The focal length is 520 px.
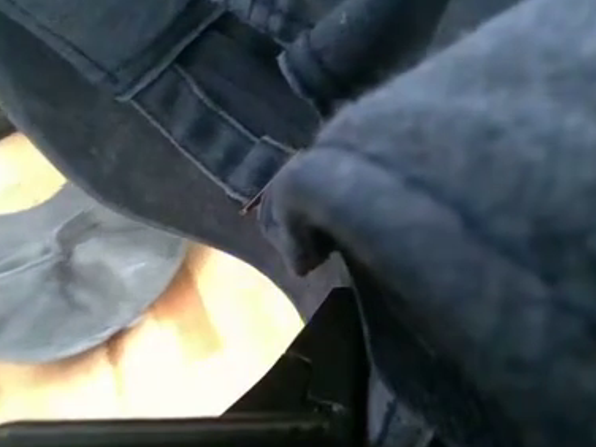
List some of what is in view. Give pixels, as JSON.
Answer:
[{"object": "hat", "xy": [487, 235]}]

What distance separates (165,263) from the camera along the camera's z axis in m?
0.42

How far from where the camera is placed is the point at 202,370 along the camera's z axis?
0.38 metres

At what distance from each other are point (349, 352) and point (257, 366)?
30.2cm

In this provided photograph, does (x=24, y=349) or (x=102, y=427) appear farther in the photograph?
(x=24, y=349)

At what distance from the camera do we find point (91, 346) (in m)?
0.40

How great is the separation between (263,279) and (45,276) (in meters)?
0.19

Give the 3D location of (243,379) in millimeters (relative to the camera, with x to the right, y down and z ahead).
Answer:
(-38, 109, 361)

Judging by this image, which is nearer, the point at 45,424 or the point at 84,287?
the point at 45,424

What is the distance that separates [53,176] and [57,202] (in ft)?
0.26

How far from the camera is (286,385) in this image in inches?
2.54

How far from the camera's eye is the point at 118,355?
0.41 m

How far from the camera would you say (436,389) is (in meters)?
0.06

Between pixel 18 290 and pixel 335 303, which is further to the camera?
pixel 18 290

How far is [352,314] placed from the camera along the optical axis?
0.09 m

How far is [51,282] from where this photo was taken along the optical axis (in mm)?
448

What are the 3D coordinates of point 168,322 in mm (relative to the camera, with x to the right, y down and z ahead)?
(-102, 79, 412)

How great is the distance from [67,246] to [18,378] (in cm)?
11.7
